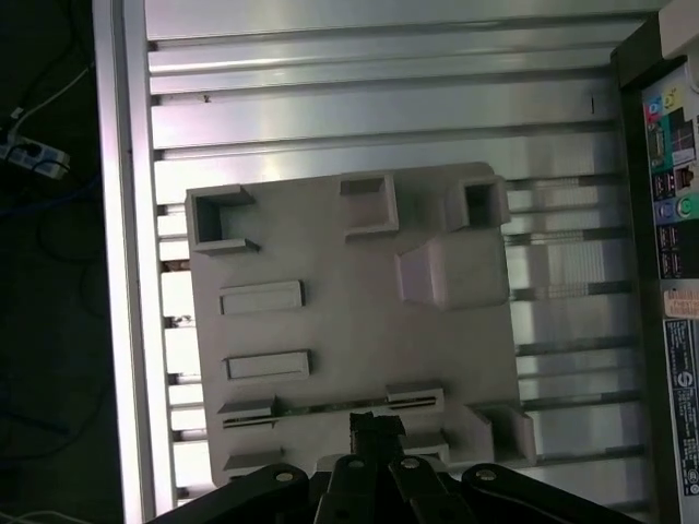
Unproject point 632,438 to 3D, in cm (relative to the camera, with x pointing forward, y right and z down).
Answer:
(30.7, 20.5, 12.2)

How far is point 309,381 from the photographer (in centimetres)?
29.6

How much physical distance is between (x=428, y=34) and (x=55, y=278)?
1.155m

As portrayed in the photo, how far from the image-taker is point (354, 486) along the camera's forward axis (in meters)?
0.103

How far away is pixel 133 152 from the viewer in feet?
1.001

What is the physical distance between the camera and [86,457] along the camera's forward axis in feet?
3.604

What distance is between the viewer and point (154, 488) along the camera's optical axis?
30.0 centimetres

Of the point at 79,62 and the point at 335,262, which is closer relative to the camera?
the point at 335,262

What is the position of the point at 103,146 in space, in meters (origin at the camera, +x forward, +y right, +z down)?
(0.304, -0.173, -0.086)

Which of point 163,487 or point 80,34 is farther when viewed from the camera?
point 80,34

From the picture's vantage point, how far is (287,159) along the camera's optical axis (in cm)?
30.6

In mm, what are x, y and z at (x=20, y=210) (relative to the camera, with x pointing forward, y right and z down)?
(1110, -849, -152)

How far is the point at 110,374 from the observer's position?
110.4 cm

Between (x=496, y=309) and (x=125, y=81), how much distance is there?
12.24 inches

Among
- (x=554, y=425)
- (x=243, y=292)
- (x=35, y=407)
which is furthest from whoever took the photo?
(x=35, y=407)

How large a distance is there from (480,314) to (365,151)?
0.462 feet

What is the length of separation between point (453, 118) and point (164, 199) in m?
0.214

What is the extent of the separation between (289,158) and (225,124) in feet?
0.172

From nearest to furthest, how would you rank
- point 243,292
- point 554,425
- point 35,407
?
point 243,292 → point 554,425 → point 35,407

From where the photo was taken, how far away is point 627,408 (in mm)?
308

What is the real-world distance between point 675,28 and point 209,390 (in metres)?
0.364

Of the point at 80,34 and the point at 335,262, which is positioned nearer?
the point at 335,262

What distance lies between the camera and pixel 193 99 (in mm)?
309
